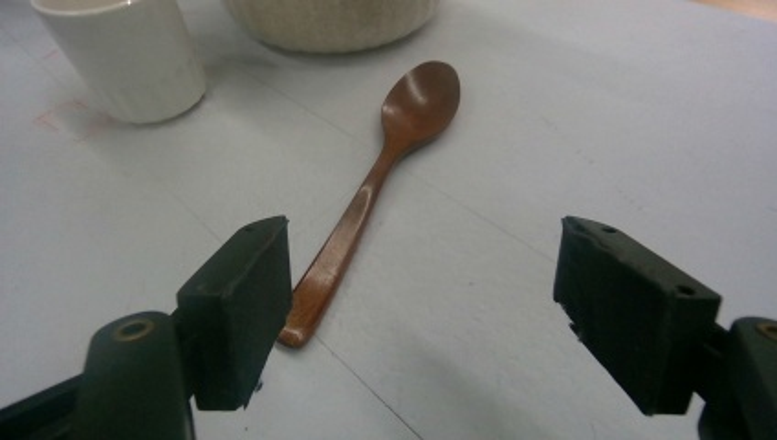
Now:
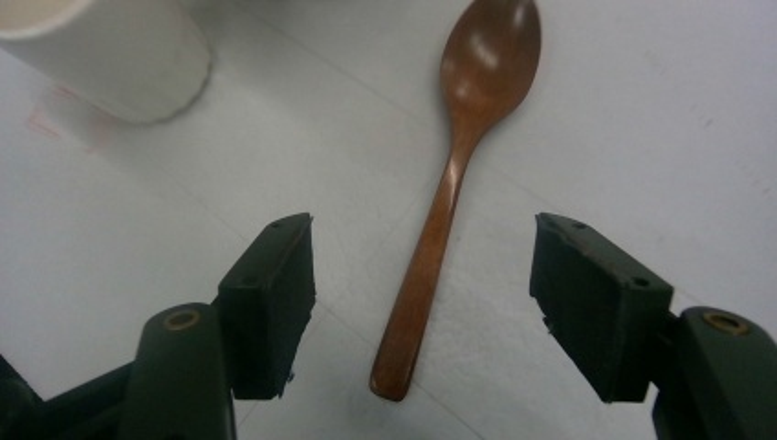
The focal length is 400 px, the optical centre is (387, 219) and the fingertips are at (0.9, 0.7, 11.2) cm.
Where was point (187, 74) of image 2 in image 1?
[183, 90]
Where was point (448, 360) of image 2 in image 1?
[355, 321]
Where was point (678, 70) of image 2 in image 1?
[566, 129]
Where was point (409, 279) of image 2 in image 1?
[328, 245]
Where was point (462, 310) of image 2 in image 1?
[375, 279]
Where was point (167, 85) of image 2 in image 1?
[165, 91]
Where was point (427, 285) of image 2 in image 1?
[343, 256]
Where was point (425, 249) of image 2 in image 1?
[344, 227]
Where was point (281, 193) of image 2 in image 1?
[236, 182]
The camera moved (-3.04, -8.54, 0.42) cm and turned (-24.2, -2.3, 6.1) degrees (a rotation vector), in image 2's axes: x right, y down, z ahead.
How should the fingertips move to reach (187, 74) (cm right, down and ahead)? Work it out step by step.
Match in image 1: (183, 90)
Lens distortion: small
With the camera's turn undone = (183, 90) rotated by (24.2, 2.3, -6.1) degrees = (128, -104)
Shift in y = -104 − 74 = -178 px
Pixels from centre = -104 − 219 = -323 px
Depth = (focal length × move down − pixels from centre × move ahead) ÷ shift = (400 × (-8.54) − (-323) × 0.42) ÷ (-178) = (-3416 − (-135.66)) ÷ (-178) = -3280.34 ÷ (-178) = 18.4 cm
Right of the camera = (x − centre x) × depth ÷ focal length = (187 − 387) × 18.4 ÷ 400 = -9.2 cm
Down from the camera = (y − centre y) × depth ÷ focal length = (74 − 219) × 18.4 ÷ 400 = -6.7 cm
From the fingertips = (right, down, depth) − fingertips = (-9.2, -6.7, 18.4) − (0.9, 0.7, 11.2) = (-10.1, -7.4, 7.2) cm
Between the fingers? no
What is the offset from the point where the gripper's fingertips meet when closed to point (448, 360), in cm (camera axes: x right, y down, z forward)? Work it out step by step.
Match in image 1: (355, 321)
Lens distortion: small
With the camera's turn undone = (355, 321) rotated by (24.2, 2.3, -6.1) degrees = (374, 151)
Shift in y = 151 − 360 = -209 px
Pixels from centre = 151 − 219 = -68 px
Depth = (focal length × move down − pixels from centre × move ahead) ÷ shift = (400 × (-8.54) − (-68) × 0.42) ÷ (-209) = (-3416 − (-28.56)) ÷ (-209) = -3387.44 ÷ (-209) = 16.2 cm
Right of the camera = (x − centre x) × depth ÷ focal length = (448 − 387) × 16.2 ÷ 400 = 2.5 cm
Down from the camera = (y − centre y) × depth ÷ focal length = (360 − 219) × 16.2 ÷ 400 = 5.7 cm
From the fingertips = (right, down, depth) − fingertips = (2.5, 5.7, 16.2) − (0.9, 0.7, 11.2) = (1.6, 5.0, 5.0) cm
Between the fingers? no
